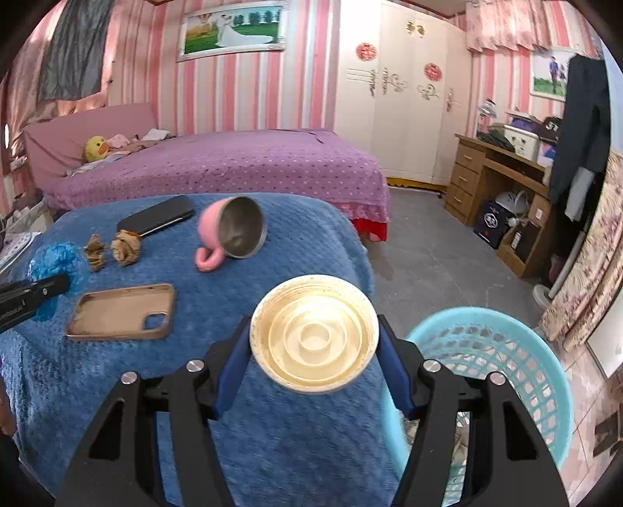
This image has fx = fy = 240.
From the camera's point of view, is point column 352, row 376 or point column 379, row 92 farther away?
Point column 379, row 92 is the more distant one.
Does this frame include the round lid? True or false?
True.
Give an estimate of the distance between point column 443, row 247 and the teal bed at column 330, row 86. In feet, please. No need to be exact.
I can't find the teal bed in this picture.
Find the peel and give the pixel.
I can't tell, because I don't see any peel.
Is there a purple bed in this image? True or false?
True.
